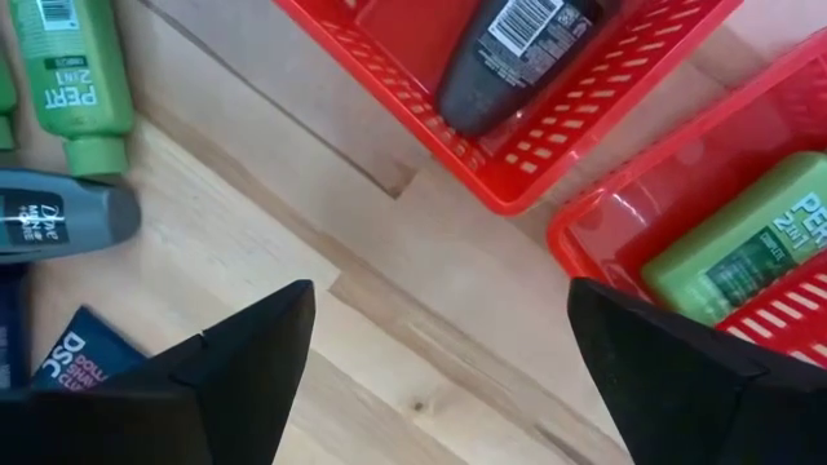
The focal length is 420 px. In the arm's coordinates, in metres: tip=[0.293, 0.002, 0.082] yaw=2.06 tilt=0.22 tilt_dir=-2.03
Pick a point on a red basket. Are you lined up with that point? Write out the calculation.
Red basket: at (389, 38)
Where the gripper would land: (458, 236)
Gap right in the image ~ -0.032 m
Gap up in the image ~ 0.087 m
Image right, in the arm's axes = (cos(yaw), sin(yaw)) = (cos(2.06), sin(2.06)) = (-0.470, 0.883)
Image up, in the arm's axes = (-sin(yaw), cos(yaw)) = (-0.883, -0.470)
Move = gap right * image right + gap up * image up = -0.032 * (-0.470, 0.883) + 0.087 * (-0.883, -0.470) = (-0.062, -0.069) m
Target = tip + move = (0.293, 0.002) + (-0.062, -0.069) = (0.231, -0.067) m
Length of the move = sqrt((-0.062)**2 + (-0.069)**2) = 0.093 m
Lined up (within 0.02 m)? 0.093 >= 0.02, so no
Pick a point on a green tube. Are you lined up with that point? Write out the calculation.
Green tube: at (67, 31)
Where the gripper would land: (458, 236)
Gap right in the image ~ -0.160 m
Gap up in the image ~ 0.086 m
Image right, in the arm's axes = (cos(yaw), sin(yaw)) = (cos(2.06), sin(2.06)) = (-0.470, 0.883)
Image up, in the arm's axes = (-sin(yaw), cos(yaw)) = (-0.883, -0.470)
Move = gap right * image right + gap up * image up = -0.160 * (-0.470, 0.883) + 0.086 * (-0.883, -0.470) = (-0.001, -0.182) m
Target = tip + move = (0.293, 0.002) + (-0.001, -0.182) = (0.292, -0.180) m
Length of the move = sqrt((-0.001)**2 + (-0.182)**2) = 0.182 m
Lined up (within 0.02 m)? 0.182 >= 0.02, so no
